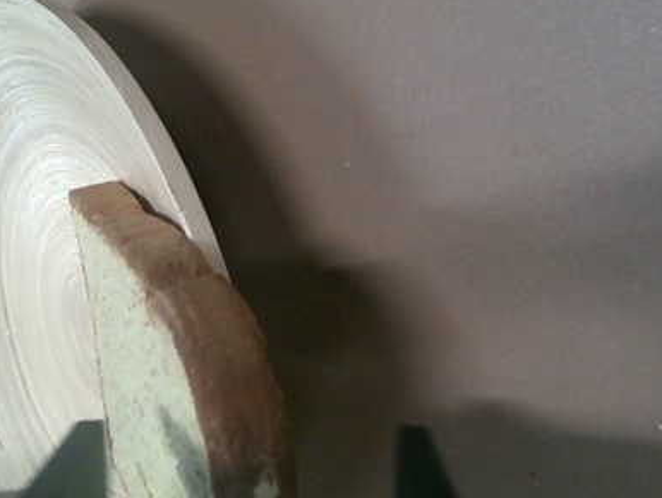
The camera's distance to the spot at pixel 378,473 is greater than its distance to the spot at pixel 530,136 by 0.057 metres.
The camera's distance to the spot at pixel 84,222 is greater than its distance to the spot at pixel 595,176 by 0.068 metres.
The camera's distance to the spot at pixel 355,459 is greater than its distance to the spot at pixel 290,488 by 0.066 metres.
The spot at pixel 403,253 appears at a camera distance of 0.185 metres.
